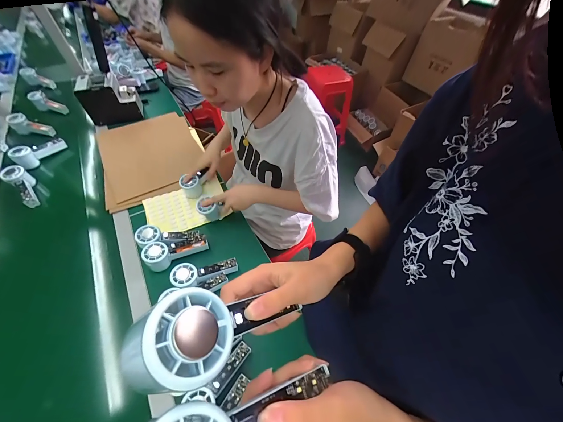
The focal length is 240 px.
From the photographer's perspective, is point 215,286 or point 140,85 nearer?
point 215,286

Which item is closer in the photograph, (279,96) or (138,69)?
(279,96)

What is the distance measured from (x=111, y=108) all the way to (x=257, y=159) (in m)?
0.63

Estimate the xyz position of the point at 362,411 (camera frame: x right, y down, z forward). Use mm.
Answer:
(61, 150, 177)

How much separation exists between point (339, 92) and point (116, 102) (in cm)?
154.3

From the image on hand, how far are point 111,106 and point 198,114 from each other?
0.74m

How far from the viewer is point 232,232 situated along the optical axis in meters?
0.70

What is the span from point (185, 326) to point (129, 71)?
130.9 centimetres

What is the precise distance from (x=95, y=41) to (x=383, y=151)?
1.69m

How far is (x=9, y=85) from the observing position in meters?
1.04

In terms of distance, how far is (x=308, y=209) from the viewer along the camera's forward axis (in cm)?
62.7

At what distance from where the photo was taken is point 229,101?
0.45 meters

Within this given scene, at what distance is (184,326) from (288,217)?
25.70 inches

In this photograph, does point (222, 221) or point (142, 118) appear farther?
point (142, 118)

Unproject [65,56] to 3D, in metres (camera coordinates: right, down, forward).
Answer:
(-0.837, -0.600, 0.913)

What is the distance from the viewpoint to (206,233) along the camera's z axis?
660 mm

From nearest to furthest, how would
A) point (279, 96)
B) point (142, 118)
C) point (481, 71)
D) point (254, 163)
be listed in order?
point (481, 71) → point (279, 96) → point (254, 163) → point (142, 118)

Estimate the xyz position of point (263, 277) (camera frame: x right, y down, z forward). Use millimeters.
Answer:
(-18, 68, 240)

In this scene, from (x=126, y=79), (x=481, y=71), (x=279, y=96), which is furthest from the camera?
(x=126, y=79)

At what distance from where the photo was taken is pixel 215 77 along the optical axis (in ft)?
1.32

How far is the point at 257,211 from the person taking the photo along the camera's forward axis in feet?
2.69

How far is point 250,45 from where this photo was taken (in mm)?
383

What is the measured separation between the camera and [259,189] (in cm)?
63.0
